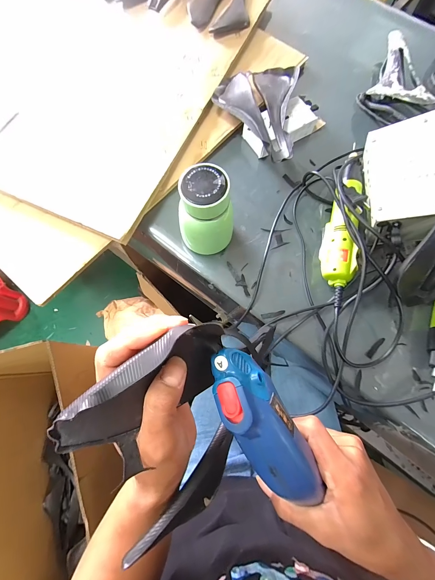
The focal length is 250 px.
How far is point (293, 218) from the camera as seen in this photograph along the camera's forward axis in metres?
0.42

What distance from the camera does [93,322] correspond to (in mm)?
1263

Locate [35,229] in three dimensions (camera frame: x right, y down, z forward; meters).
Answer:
(-0.286, -0.096, 0.388)

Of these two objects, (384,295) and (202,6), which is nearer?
(384,295)

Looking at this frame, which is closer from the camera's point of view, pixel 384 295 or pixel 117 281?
pixel 384 295

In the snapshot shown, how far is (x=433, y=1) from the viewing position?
61.11 inches

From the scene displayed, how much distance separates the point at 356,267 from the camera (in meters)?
0.35

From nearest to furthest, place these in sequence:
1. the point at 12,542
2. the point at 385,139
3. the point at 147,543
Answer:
the point at 147,543, the point at 385,139, the point at 12,542

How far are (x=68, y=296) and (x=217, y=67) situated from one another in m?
1.19

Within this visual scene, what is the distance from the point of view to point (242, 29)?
509 millimetres

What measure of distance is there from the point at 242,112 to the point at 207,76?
0.433 feet

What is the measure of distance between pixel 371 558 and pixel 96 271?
4.431 ft

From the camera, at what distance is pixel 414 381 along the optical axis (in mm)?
356

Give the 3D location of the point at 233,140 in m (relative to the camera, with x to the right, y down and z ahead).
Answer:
(0.031, -0.288, 0.475)

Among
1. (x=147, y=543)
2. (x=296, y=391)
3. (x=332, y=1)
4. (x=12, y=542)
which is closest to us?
(x=147, y=543)

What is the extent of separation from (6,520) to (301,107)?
1258mm

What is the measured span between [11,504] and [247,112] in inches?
46.37

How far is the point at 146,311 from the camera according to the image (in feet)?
3.34

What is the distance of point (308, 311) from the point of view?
375 mm

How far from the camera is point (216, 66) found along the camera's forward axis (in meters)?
0.48

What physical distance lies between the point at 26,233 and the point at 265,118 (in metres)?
0.45

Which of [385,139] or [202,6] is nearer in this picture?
[385,139]

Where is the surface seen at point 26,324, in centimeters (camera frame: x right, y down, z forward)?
(-92.6, 17.0, 119.8)
